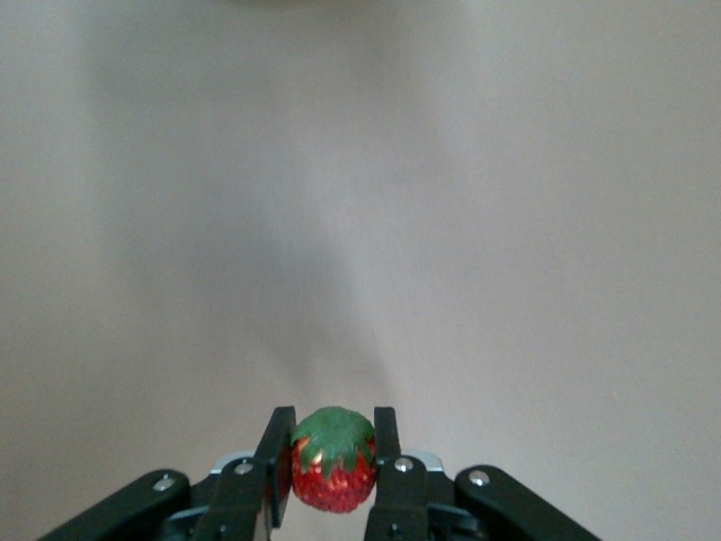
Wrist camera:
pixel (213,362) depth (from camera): 21.8 cm
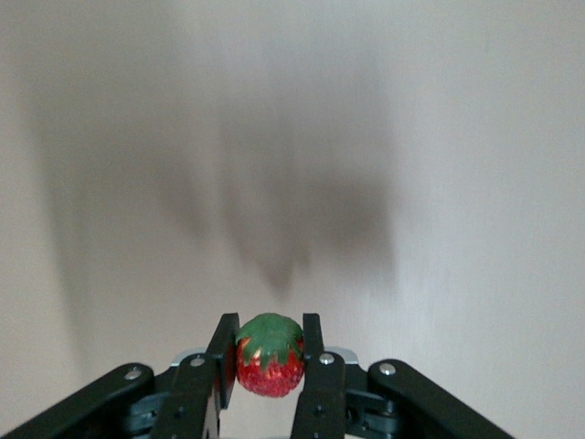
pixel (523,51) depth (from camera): 18.5 cm
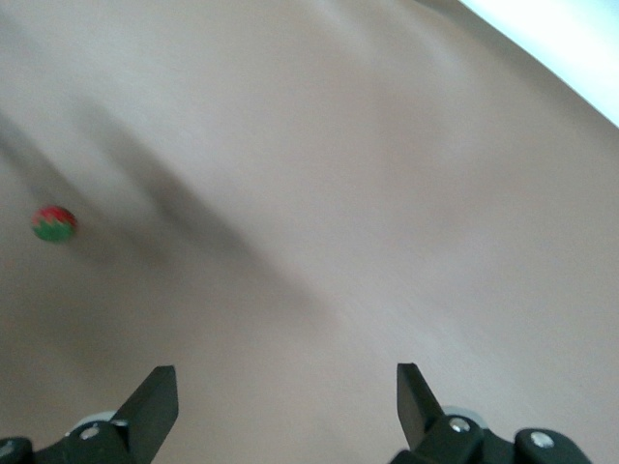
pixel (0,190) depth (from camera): 33.1 cm
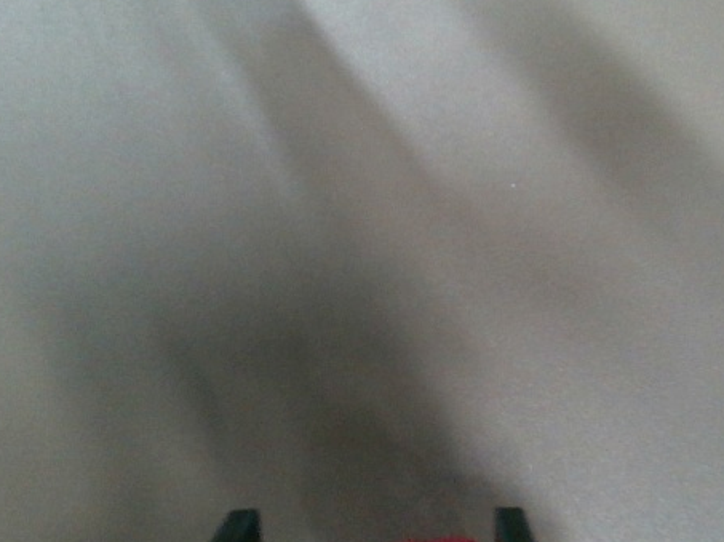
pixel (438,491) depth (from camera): 15.3 cm
